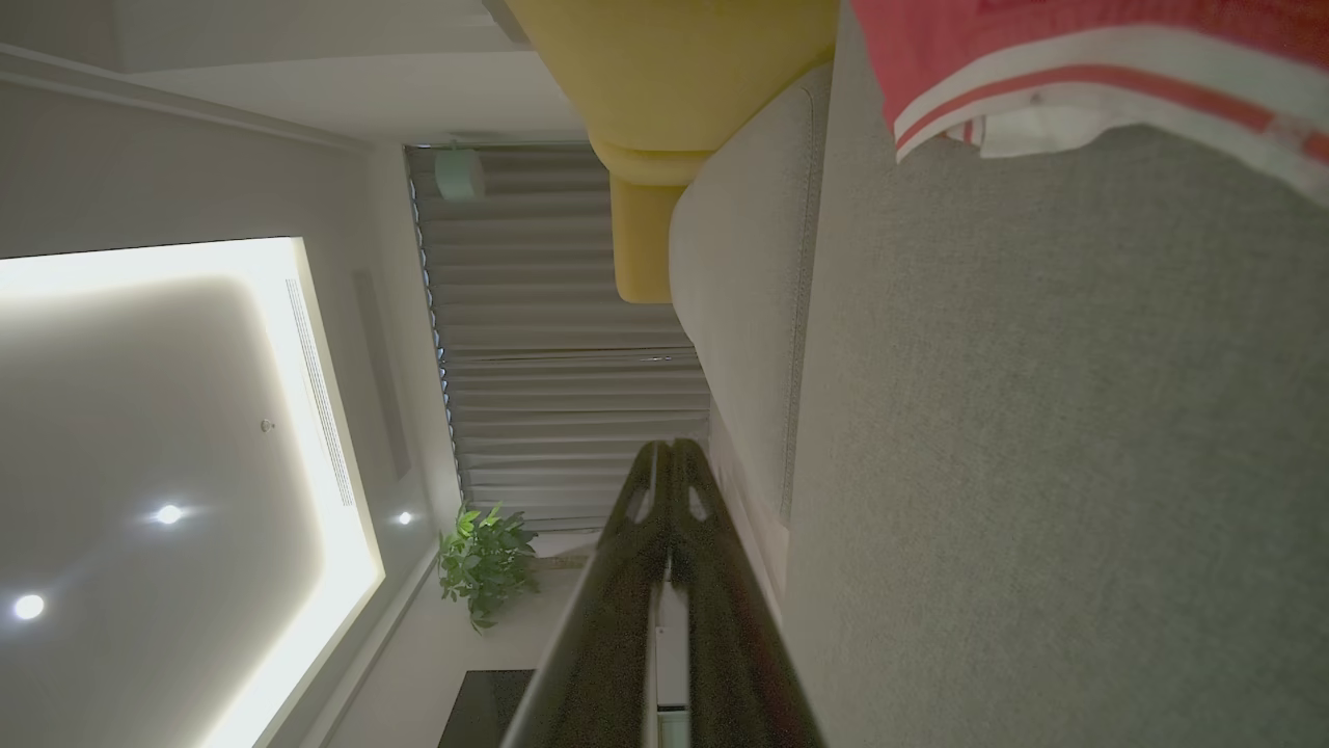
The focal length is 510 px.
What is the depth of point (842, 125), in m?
0.32
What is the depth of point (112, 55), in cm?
145.3
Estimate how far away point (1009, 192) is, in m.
0.16
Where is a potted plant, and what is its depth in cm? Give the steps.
Pixel: (486, 552)
Opposite edges: (484, 518), (490, 626)
Apparent size = √((490 - 484)² + (626 - 518)²) = 108 px
Real size ≈ 69.8 cm
Depth = focal length × real size / apparent size = 510 × 69.8 / 108 = 329.6 cm
